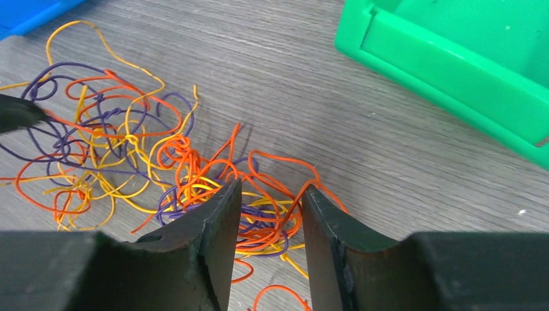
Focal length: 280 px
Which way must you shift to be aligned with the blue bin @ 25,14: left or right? left
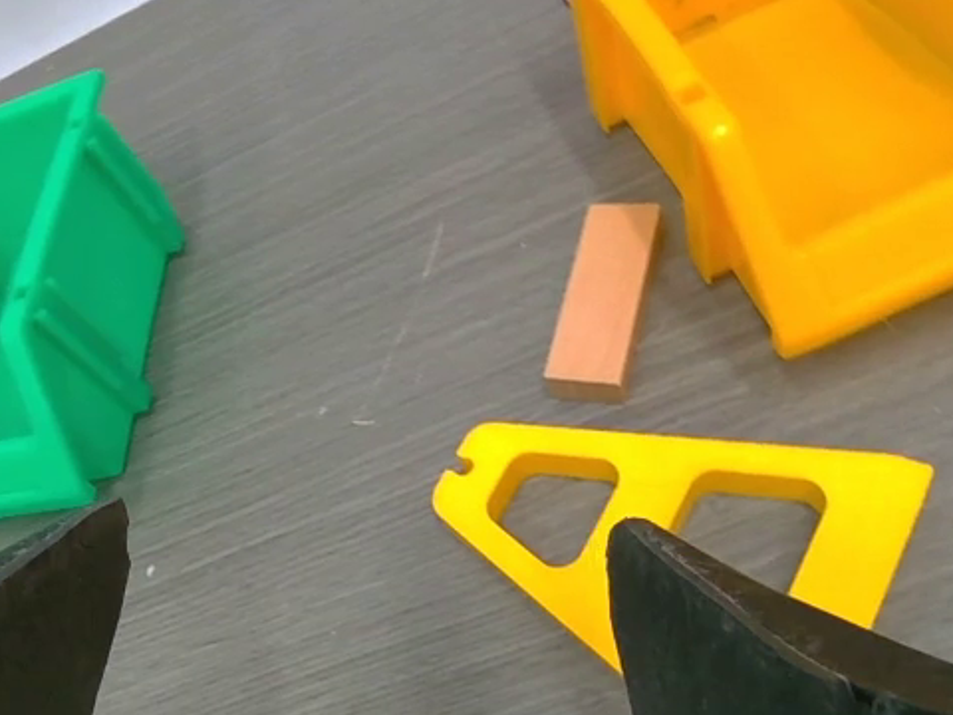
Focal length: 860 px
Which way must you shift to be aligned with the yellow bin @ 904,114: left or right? right
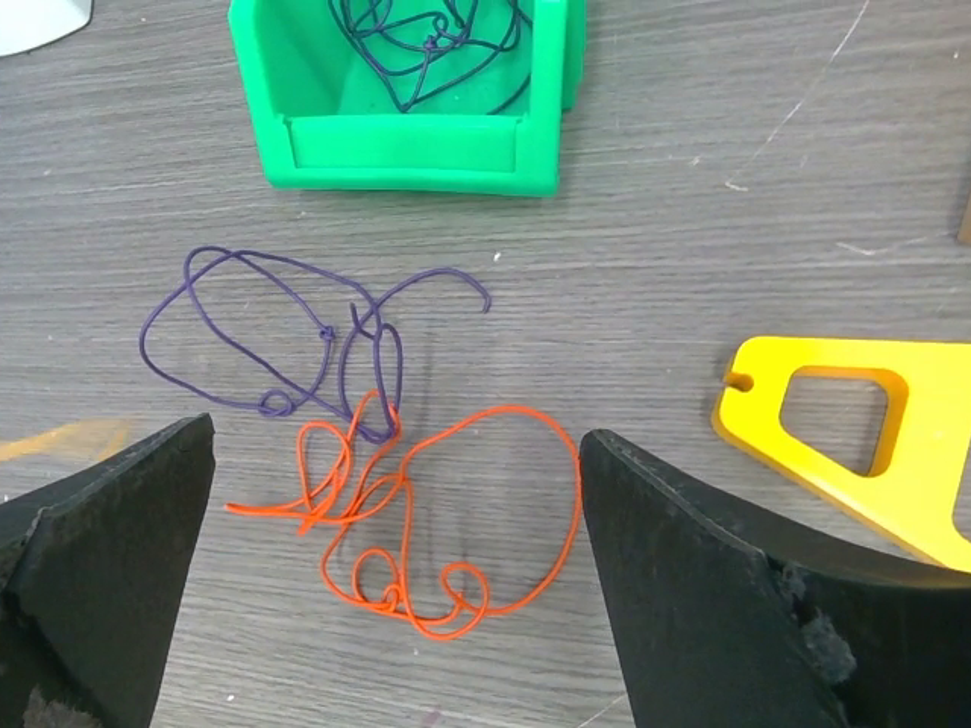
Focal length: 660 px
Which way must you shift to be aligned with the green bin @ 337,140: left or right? left
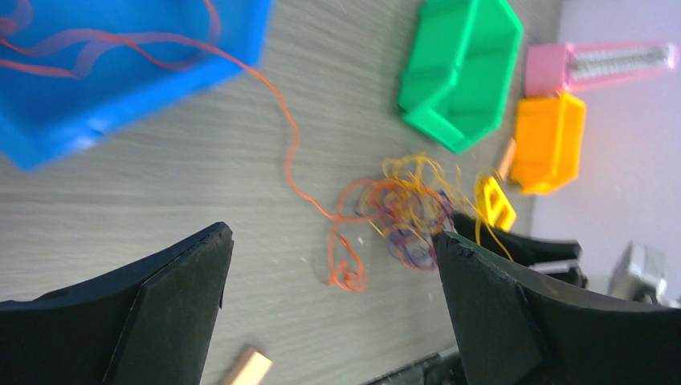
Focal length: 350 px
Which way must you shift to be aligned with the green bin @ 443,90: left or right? right
